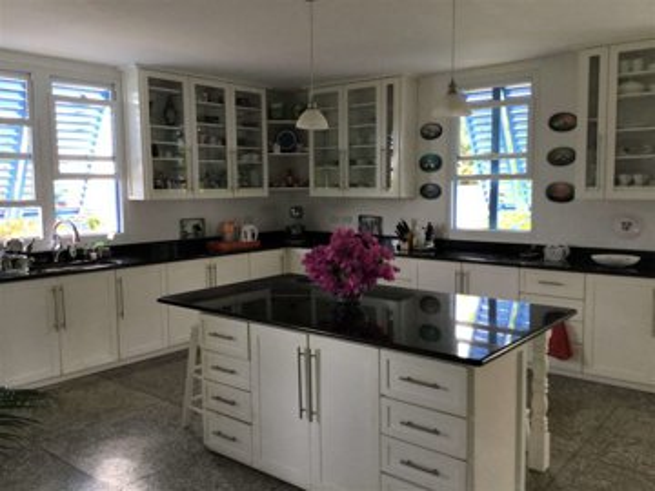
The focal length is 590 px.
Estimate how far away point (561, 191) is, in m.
5.319
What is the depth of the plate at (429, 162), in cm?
599.1
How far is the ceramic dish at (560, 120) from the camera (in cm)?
526.9
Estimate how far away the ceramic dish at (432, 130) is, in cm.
611.2
